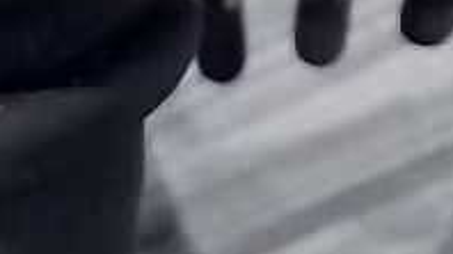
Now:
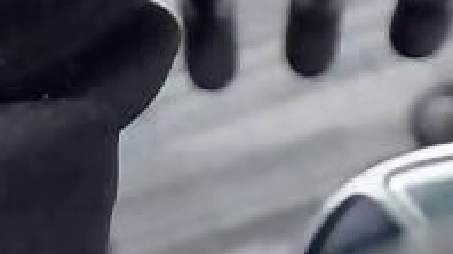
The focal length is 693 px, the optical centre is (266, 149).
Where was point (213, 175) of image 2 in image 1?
[282, 158]
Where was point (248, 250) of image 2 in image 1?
[324, 229]
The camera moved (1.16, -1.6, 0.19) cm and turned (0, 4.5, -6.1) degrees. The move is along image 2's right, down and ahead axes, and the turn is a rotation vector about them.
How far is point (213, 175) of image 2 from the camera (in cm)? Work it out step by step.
Same point in image 1: (282, 158)
Lens distortion: small
Corrected for the turn = (282, 158) rotated by (0, -4.5, 6.1) degrees = (227, 157)
Parallax in y = 157 - 175 = -18 px
Pixels from centre = 157 - 149 = 8 px
Depth = (focal length · move down - pixels from centre · move ahead) / parallax = (693 · (-1.6) - 8 · 0.19) / (-18) = (-1108.8 - 1.52) / (-18) = -1110.32 / (-18) = 61.7 cm
